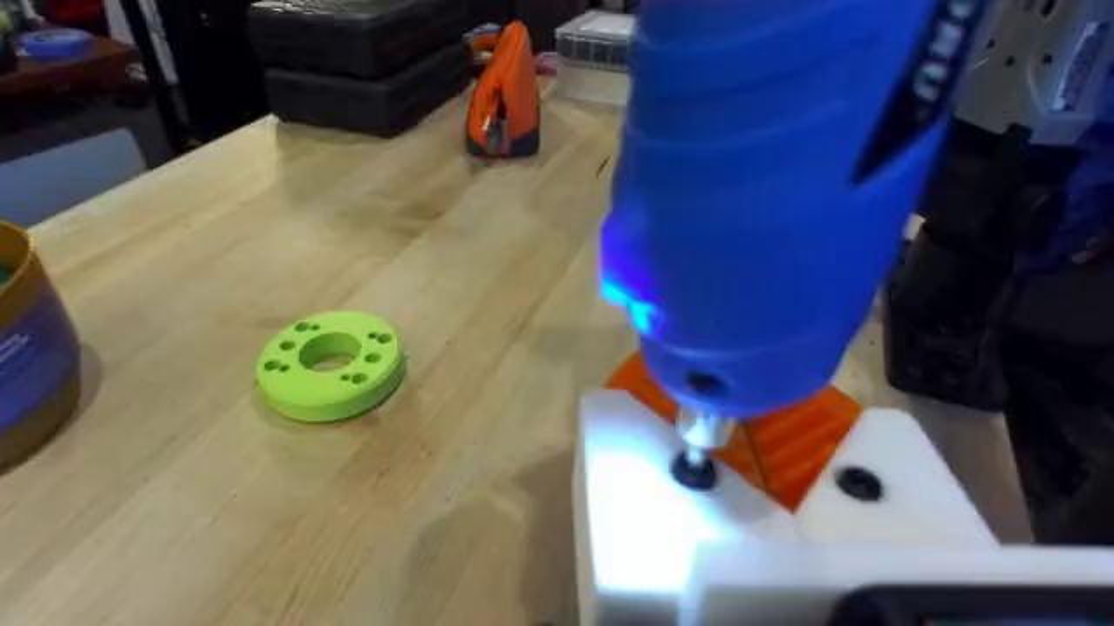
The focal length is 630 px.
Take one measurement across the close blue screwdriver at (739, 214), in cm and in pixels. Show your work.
Actual size: about 4.0 cm
Edges: (613, 195), (897, 239)
Apparent size = sqrt((897 - 613)^2 + (239 - 195)^2) = 287 px
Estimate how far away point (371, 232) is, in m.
0.56
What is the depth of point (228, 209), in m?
0.58
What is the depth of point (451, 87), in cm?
82.4
